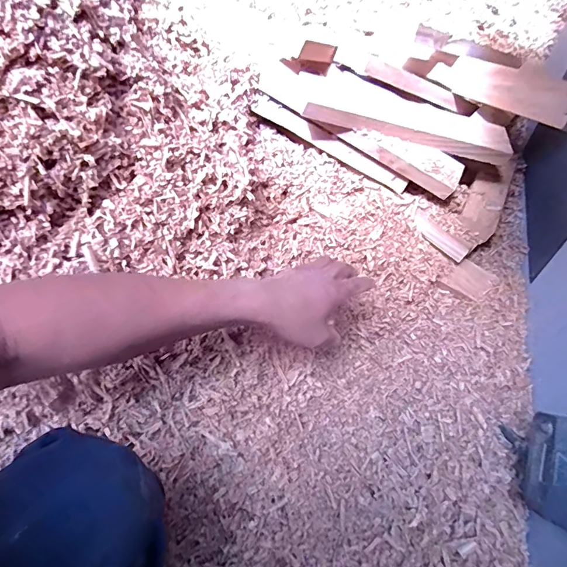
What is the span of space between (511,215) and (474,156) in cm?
17.4

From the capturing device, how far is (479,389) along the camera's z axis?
577mm

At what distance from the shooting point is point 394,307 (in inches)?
26.38

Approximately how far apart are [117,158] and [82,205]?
70 mm

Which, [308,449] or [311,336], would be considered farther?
[308,449]

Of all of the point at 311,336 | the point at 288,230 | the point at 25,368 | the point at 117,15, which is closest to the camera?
the point at 25,368

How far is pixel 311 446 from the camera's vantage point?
0.550 metres

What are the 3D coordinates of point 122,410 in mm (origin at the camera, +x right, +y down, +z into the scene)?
(-200, 158, 505)

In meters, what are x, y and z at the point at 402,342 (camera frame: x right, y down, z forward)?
(0.194, 0.097, 0.664)

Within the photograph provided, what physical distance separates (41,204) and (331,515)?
0.493 meters

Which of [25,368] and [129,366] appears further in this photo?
[129,366]

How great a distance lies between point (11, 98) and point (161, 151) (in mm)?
160

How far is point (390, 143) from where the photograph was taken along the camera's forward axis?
0.633m

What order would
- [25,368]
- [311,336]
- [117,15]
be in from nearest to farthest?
[25,368]
[311,336]
[117,15]

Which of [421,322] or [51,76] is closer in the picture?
[51,76]

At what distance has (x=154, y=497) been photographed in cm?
31.4

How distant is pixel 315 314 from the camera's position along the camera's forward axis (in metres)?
0.424

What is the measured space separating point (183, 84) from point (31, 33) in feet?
0.699

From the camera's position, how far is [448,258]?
694 mm

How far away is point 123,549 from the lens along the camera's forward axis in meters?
0.272

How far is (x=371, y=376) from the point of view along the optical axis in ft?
2.073

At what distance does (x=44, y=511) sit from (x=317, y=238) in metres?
0.501

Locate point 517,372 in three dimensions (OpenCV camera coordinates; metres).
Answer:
(0.335, 0.127, 0.584)
